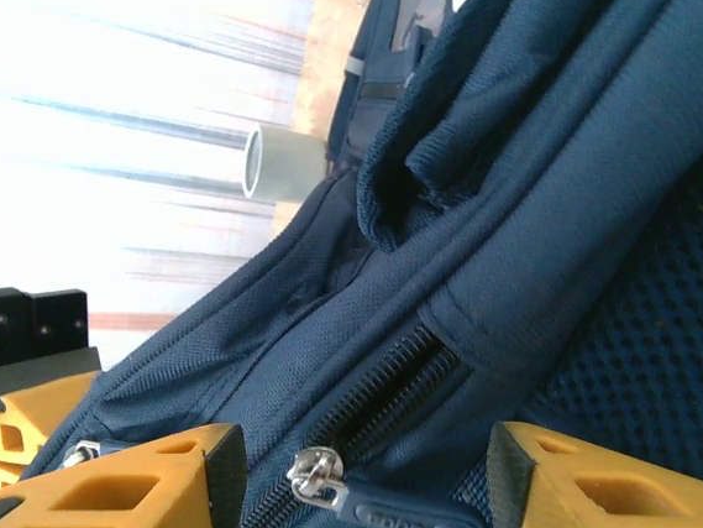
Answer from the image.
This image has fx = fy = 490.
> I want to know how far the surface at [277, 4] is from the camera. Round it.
63 cm
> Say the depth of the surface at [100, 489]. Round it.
7 cm
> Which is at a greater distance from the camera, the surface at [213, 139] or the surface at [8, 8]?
the surface at [213, 139]
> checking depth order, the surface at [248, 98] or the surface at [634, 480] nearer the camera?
the surface at [634, 480]
